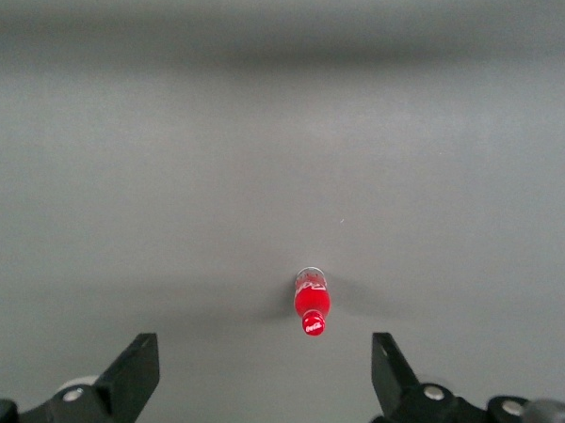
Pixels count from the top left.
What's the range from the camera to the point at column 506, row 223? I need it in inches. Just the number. 24.2
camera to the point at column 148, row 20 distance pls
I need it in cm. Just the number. 58.5
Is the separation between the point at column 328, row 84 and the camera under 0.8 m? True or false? True
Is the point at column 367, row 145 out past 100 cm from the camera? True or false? False
